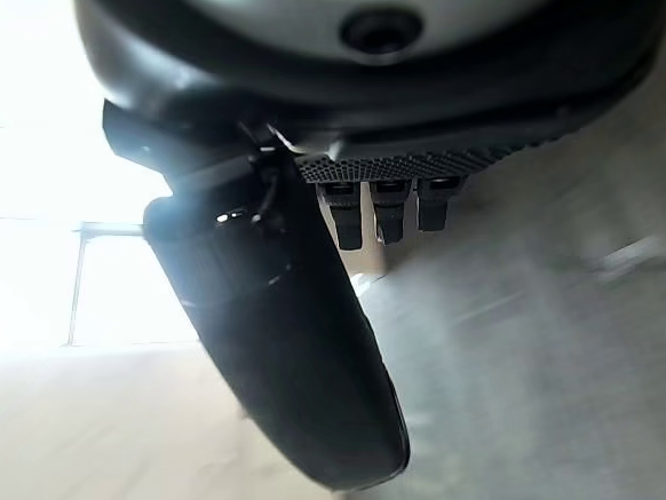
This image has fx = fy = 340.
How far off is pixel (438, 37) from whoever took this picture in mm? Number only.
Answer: 47
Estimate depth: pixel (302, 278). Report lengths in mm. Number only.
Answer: 64
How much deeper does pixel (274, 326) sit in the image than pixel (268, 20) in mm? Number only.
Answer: 21
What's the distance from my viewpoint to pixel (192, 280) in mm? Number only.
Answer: 63
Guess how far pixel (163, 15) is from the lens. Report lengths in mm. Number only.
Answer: 45
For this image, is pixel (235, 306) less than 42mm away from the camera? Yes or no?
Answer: no
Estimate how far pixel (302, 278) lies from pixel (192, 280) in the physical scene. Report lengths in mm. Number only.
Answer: 20
